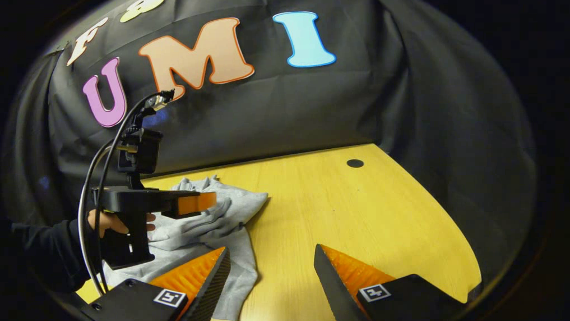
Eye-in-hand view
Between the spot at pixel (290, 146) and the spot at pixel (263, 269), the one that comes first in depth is the spot at pixel (263, 269).
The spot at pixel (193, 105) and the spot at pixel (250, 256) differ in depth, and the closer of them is the spot at pixel (250, 256).
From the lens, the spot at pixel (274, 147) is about sixty-five centimetres away.
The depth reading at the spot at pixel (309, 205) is forty centimetres.
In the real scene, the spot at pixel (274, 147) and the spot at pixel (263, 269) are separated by forty-eight centimetres, point to point.
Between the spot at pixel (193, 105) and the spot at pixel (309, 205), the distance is fifty-three centimetres.
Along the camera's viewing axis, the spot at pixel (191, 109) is fifty-five centimetres out.
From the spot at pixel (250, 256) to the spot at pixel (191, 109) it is fifty-six centimetres.
